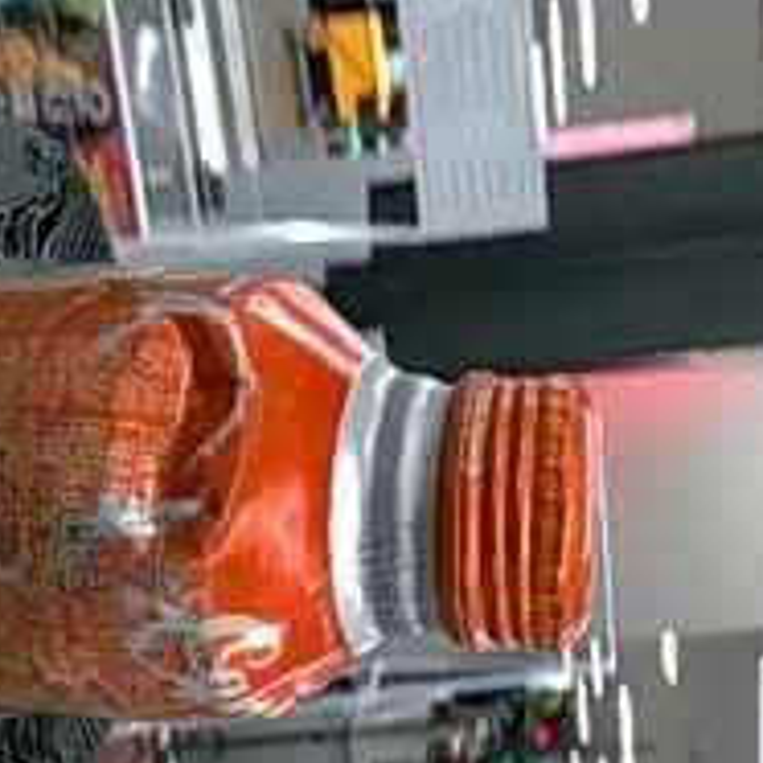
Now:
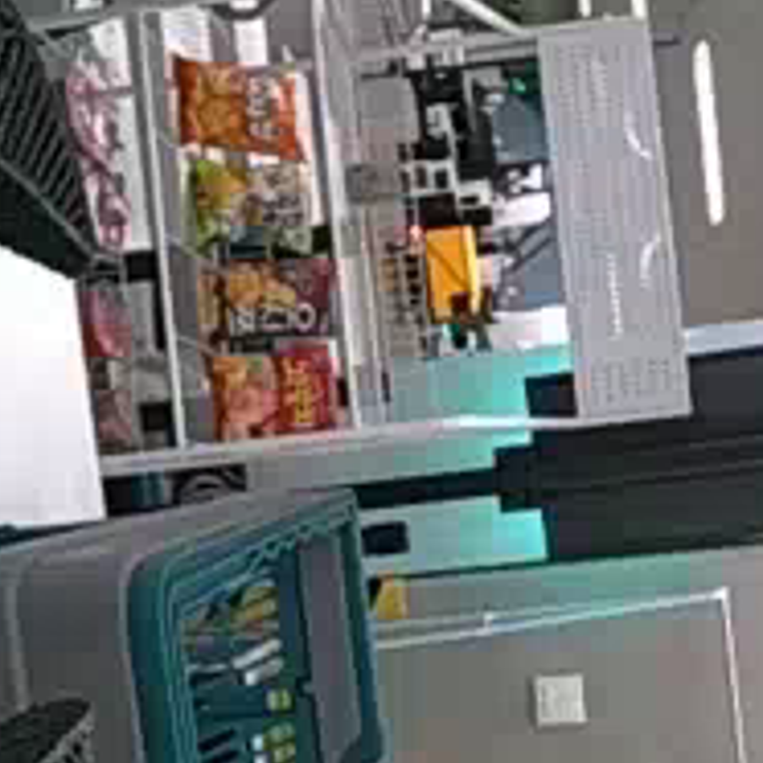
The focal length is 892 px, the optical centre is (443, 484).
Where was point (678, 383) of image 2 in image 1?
[533, 192]
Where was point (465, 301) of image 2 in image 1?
[372, 102]
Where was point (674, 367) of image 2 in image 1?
[530, 173]
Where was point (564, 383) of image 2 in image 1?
[405, 189]
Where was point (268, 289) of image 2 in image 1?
[48, 65]
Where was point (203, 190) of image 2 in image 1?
out of view
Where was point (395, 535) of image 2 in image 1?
hidden
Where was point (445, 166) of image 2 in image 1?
out of view
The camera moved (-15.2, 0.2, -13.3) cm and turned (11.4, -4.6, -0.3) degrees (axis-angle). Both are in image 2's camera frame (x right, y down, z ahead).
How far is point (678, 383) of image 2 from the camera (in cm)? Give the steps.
Match in image 1: (533, 192)
Lens distortion: small
Corrected for the turn = (533, 192) rotated by (-11.4, 4.6, 0.3) degrees = (602, 377)
Shift in x = 602 − 678 = -76 px
Pixels from centre = 602 − 443 = 159 px
Depth = (focal length × move right − pixels from centre × move ahead) ÷ shift = (892 × (-15.2) − 159 × (-13.3)) ÷ (-76) = (-13558.4 − (-2114.7)) ÷ (-76) = -11443.7 ÷ (-76) = 150.6 cm
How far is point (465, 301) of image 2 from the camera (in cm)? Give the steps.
Match in image 1: (372, 102)
Lens distortion: small
Corrected for the turn = (372, 102) rotated by (-11.4, 4.6, 0.3) degrees = (448, 299)
Shift in x = 448 − 465 = -17 px
Pixels from centre = 448 − 443 = 5 px
Depth = (focal length × move right − pixels from centre × move ahead) ÷ shift = (892 × (-15.2) − 5 × (-13.3)) ÷ (-17) = (-13558.4 − (-66.5)) ÷ (-17) = -13491.9 ÷ (-17) = 793.6 cm
